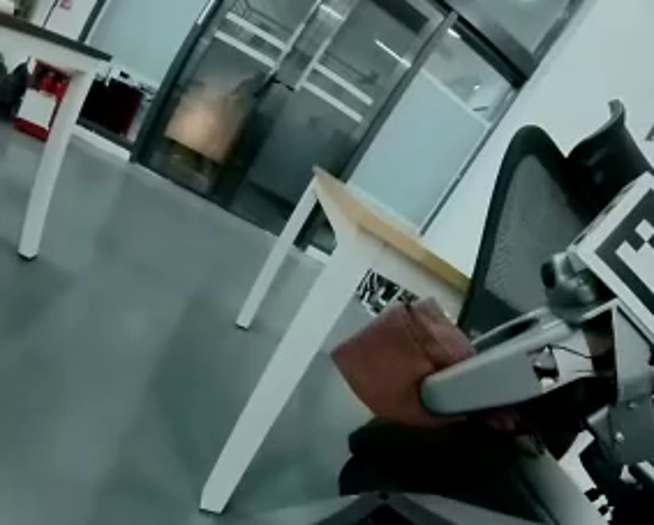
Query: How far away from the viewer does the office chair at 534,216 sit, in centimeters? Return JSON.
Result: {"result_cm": 46}
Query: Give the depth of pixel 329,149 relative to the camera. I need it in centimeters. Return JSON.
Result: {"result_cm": 291}
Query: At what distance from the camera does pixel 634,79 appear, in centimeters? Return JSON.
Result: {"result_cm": 250}
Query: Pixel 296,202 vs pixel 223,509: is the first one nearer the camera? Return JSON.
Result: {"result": false}
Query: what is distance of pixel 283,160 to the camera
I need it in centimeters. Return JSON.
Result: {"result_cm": 290}
